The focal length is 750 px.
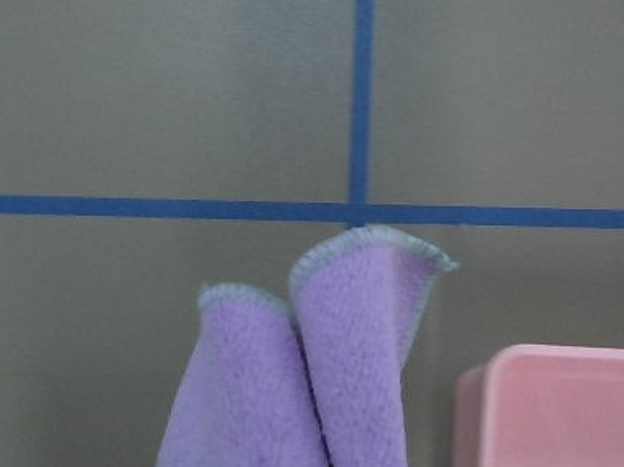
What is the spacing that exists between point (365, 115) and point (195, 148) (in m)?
0.093

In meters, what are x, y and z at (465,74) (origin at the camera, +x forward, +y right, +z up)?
(0.414, 0.083, 0.086)

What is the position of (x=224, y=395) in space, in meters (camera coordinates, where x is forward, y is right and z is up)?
(0.190, -0.022, -0.042)

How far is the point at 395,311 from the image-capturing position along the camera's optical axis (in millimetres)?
191

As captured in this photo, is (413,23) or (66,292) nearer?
(66,292)

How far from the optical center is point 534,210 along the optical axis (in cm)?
40.1

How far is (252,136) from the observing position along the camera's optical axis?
0.407 metres

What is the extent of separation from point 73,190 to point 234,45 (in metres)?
0.118

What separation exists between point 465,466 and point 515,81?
208mm

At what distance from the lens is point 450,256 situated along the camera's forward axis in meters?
0.396

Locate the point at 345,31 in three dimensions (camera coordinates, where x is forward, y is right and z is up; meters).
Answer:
(0.418, 0.018, 0.110)

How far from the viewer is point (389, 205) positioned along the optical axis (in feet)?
1.317

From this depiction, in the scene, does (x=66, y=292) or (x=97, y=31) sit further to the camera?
(x=97, y=31)

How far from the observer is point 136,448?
0.377 metres

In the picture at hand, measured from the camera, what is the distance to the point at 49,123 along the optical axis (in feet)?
1.335

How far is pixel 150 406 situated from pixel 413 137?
0.656 feet

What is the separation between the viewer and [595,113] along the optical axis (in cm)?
41.1

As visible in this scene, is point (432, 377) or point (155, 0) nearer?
point (432, 377)

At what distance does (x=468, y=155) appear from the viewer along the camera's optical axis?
0.406 meters

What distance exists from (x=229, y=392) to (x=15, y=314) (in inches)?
9.49

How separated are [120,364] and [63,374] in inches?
1.17
